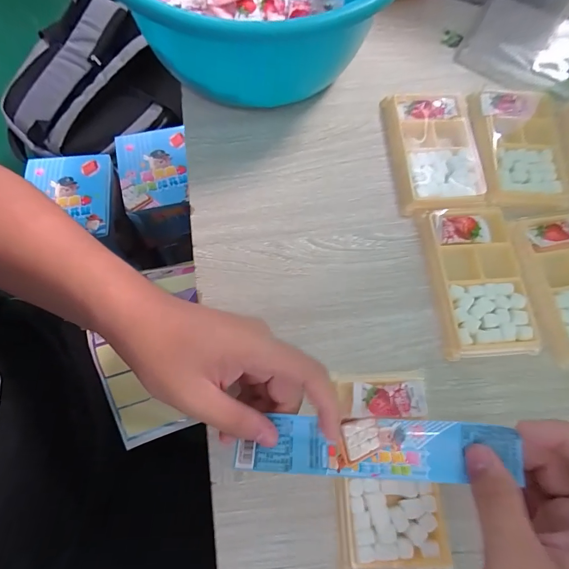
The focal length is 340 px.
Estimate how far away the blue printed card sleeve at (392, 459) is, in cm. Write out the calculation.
Edges: (240, 443), (523, 455)
Real size: about 17.2 cm
Size in the image = sqrt((523 - 240)^2 + (455 - 443)^2) = 283 px
Distance = focal length * real size / size in the image = 340 * 17.2 / 283 = 20.7 cm
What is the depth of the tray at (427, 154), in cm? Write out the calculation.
Edges: (421, 96), (444, 208)
Real size: about 11.4 cm
Size in the image = sqrt((444 - 421)^2 + (208 - 96)^2) = 114 px
Distance = focal length * real size / size in the image = 340 * 11.4 / 114 = 34.0 cm
